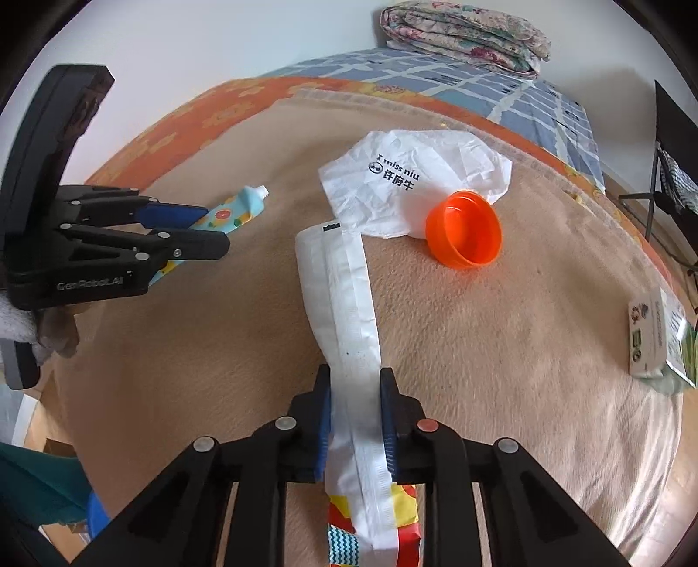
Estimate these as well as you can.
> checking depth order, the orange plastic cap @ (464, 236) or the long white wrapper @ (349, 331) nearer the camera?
long white wrapper
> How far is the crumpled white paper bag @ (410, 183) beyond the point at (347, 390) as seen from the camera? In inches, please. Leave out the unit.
2.1
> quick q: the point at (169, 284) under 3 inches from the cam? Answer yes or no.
no
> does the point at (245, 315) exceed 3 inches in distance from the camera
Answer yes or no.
yes
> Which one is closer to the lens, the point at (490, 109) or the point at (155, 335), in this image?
point at (155, 335)
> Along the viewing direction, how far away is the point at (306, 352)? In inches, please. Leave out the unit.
5.6
